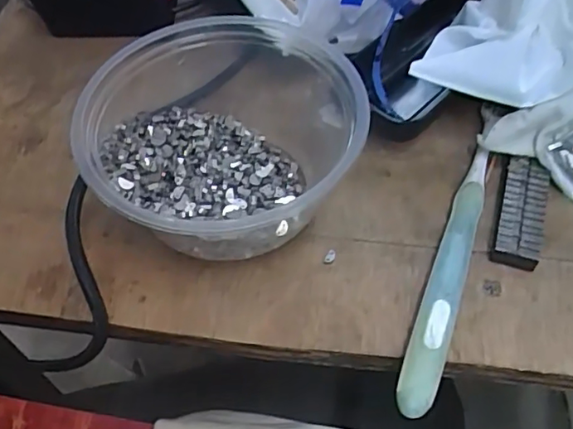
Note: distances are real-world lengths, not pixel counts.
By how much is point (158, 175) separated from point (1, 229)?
0.292 feet

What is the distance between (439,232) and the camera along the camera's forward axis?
10.05 inches

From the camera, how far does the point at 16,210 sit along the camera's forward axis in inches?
10.62

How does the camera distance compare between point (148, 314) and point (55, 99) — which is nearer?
point (148, 314)

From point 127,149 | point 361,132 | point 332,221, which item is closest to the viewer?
point 361,132

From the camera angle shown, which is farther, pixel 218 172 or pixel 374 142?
pixel 374 142

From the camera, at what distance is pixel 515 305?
0.778ft

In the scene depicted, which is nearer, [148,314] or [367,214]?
[148,314]

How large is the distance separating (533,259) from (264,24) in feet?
0.490

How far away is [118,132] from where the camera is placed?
0.242 m

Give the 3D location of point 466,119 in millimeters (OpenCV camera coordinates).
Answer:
(90, -47, 291)

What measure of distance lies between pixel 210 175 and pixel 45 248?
82mm

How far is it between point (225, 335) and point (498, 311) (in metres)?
0.110

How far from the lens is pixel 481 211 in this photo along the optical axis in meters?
0.258

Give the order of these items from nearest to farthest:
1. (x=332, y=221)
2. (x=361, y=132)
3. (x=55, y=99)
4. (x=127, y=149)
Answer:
(x=361, y=132)
(x=127, y=149)
(x=332, y=221)
(x=55, y=99)

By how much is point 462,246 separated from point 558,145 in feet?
0.227

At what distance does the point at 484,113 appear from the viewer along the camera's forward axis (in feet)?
0.957

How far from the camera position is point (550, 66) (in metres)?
0.260

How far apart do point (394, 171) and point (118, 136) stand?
128mm

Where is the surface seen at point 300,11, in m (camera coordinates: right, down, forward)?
(0.006, -0.094, 0.267)

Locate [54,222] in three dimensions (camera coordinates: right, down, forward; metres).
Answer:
(-0.107, 0.004, 0.260)

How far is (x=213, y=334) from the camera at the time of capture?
0.231 metres

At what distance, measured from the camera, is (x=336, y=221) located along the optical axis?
0.263 m
